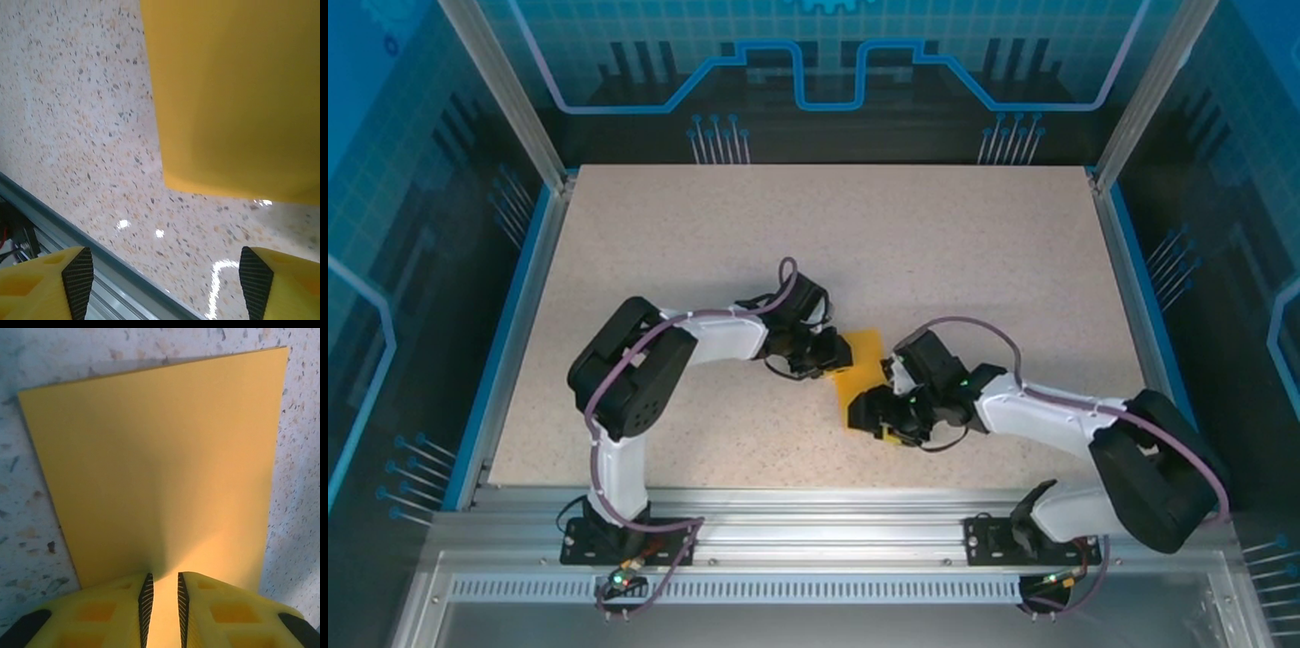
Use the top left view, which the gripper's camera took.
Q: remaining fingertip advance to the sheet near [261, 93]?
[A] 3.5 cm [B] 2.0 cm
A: B
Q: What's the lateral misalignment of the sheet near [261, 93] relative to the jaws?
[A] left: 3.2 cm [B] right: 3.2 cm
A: B
